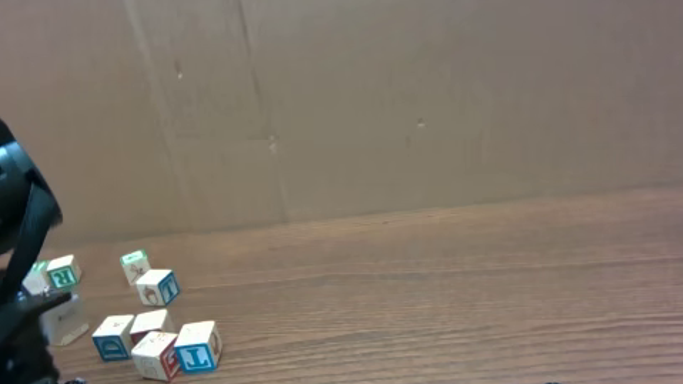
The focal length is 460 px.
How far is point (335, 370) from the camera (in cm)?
36.9
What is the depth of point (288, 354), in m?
0.40
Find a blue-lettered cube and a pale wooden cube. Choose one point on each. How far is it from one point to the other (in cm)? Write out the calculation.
Blue-lettered cube: pixel (197, 344), depth ≈ 38.5 cm
Pale wooden cube: pixel (157, 364), depth ≈ 38.6 cm
Difference in the image plane ≈ 3.8 cm
Depth difference = 38.6 − 38.5 = 0.1 cm
Total distance = √(difference in the image plane² + depth difference²) = √(3.8² + 0.1²) = 3.8 cm
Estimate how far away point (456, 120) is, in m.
0.56
